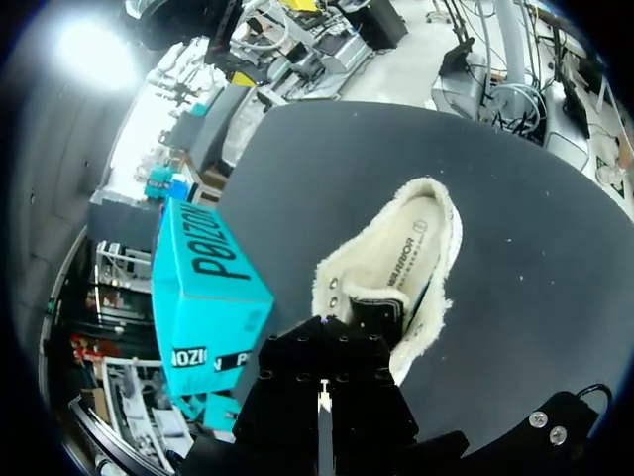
The camera is separated from the shoe seen at (x=411, y=243) by 18.6 cm.
The camera is separated from the box seen at (x=209, y=288) by 25.3 cm.
Looking through the camera, pixel (x=201, y=166) is about 97.4 cm away.
The distance from the camera to pixel (x=218, y=100) comes out to 144.5 cm.
The box seen at (x=209, y=288) lies at a distance from the shoe seen at (x=411, y=243) of about 25.6 cm.
